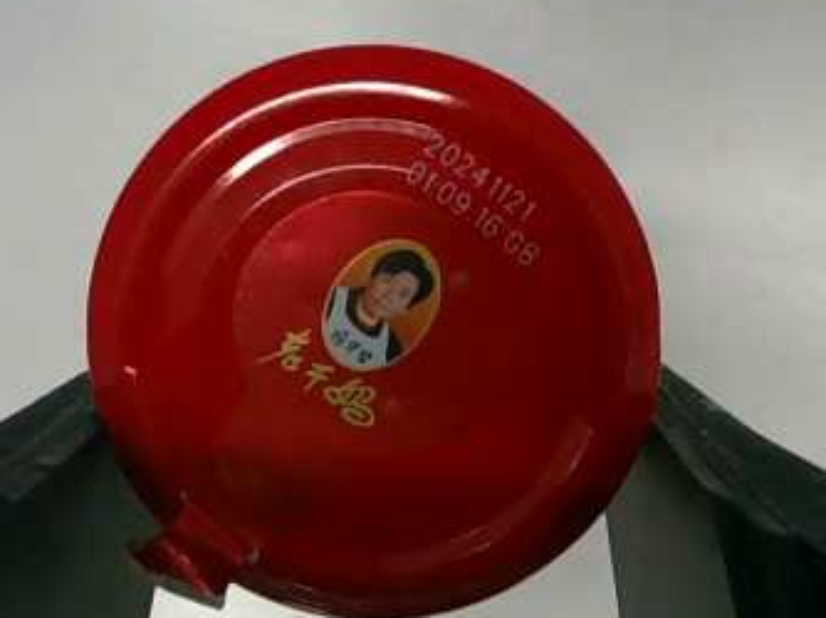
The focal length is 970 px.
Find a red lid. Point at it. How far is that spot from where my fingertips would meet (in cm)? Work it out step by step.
Where the fingertips would meet: at (384, 373), depth ≈ 14.9 cm
Red lid: at (377, 332), depth ≈ 10.7 cm
Ahead = object depth − fingertip depth = 10.7 − 14.9 = -4.2 cm
Right of the fingertips ≈ 0.1 cm
Down from the fingertips ≈ -0.9 cm
Distance = √(ahead² + right² + down²) = √((-4.2)² + 0.1² + (-0.9)²) = 4.3 cm
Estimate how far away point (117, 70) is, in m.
0.26
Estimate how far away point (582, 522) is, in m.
0.11
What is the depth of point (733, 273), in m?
0.26
